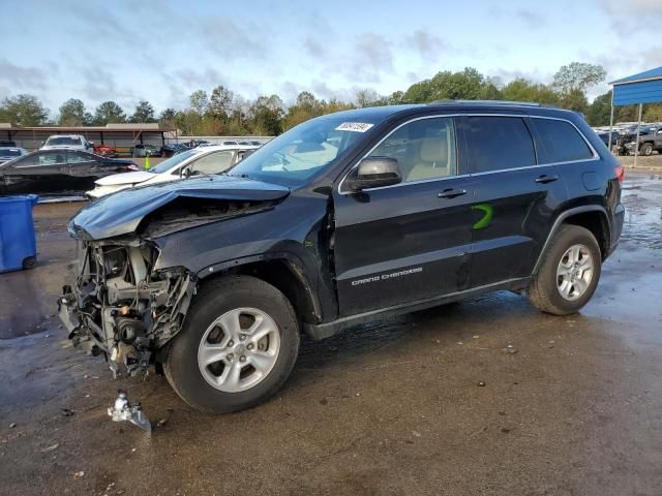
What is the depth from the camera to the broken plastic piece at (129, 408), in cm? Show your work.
Edges: (115, 398), (151, 431)
Actual span across the view ≈ 28.7 cm
Apparent span = sqrt((151 - 115)^2 + (431 - 398)^2) = 49 px
Focal length ≈ 570 px
Distance = focal length * actual span / apparent span = 570 * 28.7 / 49 = 333.9 cm
